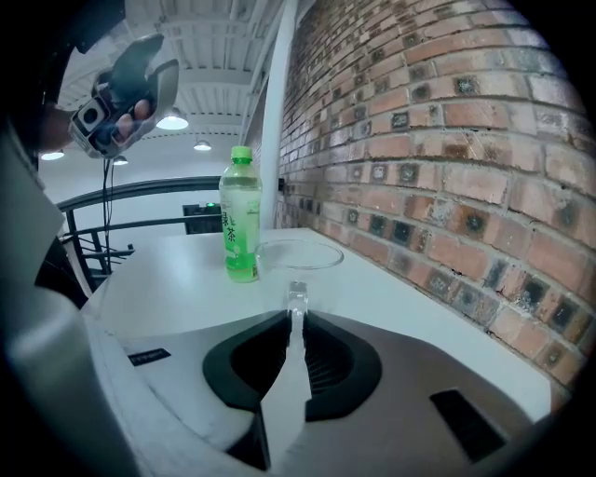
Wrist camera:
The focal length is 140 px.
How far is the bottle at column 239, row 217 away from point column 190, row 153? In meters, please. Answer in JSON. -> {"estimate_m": 5.672}
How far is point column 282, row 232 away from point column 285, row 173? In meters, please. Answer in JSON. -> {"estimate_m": 0.507}
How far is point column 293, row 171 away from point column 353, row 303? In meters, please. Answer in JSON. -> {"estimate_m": 0.736}
